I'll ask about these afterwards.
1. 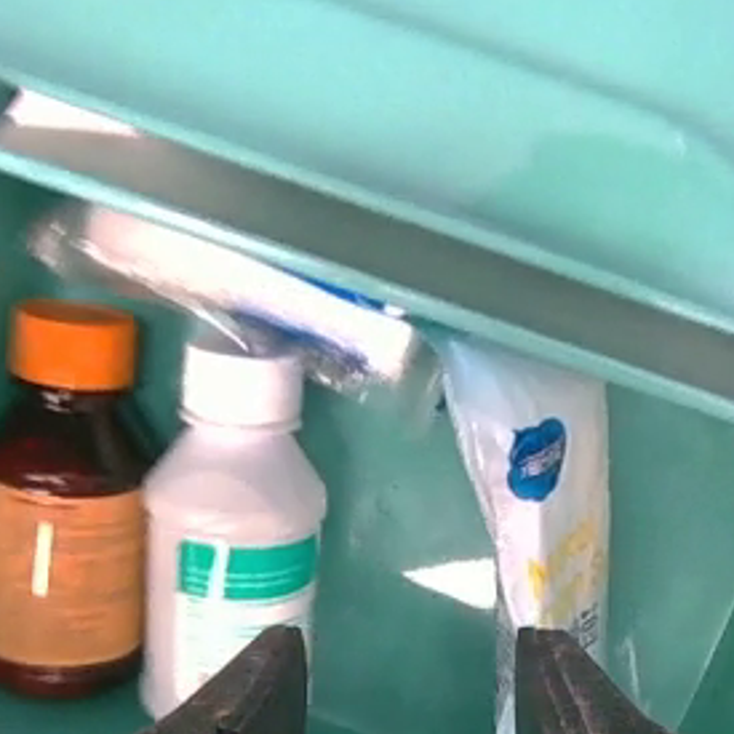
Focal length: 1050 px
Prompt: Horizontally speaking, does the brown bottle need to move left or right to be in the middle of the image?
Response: right

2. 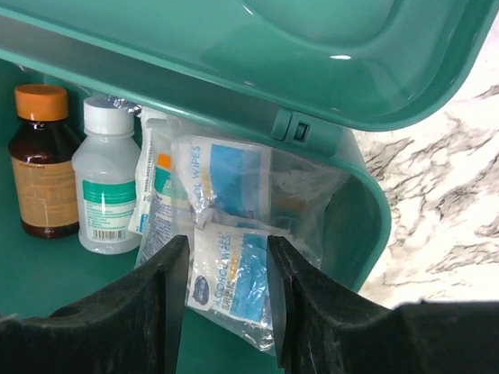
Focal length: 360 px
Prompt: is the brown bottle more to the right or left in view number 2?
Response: left

